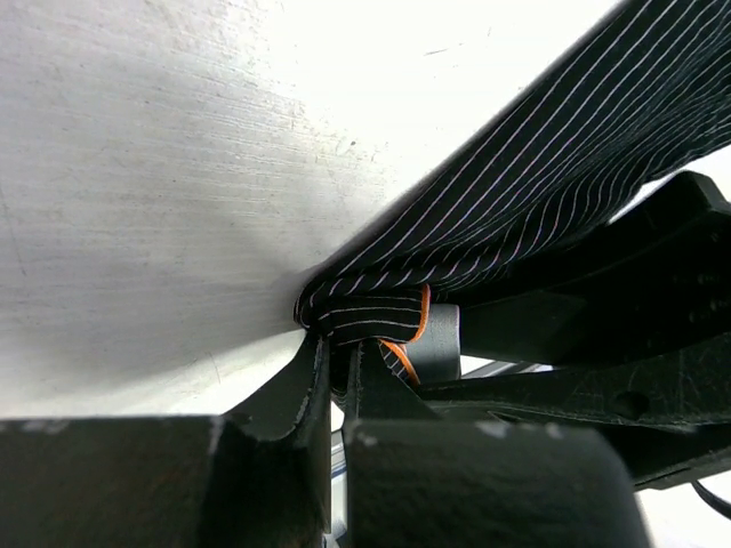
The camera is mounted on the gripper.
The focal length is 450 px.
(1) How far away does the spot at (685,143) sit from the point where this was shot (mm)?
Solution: 187
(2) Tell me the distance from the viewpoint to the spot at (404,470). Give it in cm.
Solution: 3.2
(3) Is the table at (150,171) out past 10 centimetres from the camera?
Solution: no
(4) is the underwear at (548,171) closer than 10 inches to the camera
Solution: yes
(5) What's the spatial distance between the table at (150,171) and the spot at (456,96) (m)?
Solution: 0.074
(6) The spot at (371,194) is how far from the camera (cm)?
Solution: 12.2
